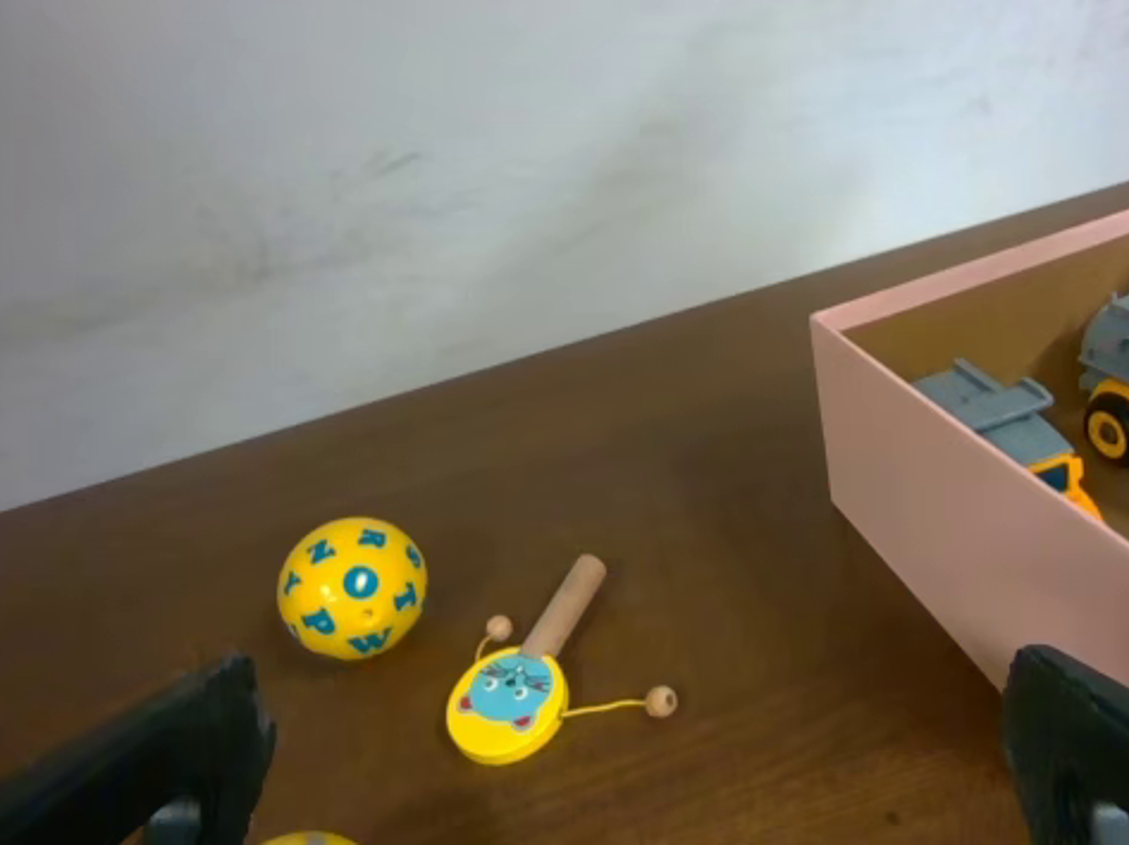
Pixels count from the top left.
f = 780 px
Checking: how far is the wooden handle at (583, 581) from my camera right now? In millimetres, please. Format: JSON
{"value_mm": 356}

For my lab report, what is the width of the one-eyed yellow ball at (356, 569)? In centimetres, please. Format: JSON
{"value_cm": 6.1}

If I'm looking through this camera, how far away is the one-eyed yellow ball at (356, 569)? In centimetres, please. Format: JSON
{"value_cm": 33.1}

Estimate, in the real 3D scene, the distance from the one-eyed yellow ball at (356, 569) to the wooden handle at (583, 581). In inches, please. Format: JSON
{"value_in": 3.9}

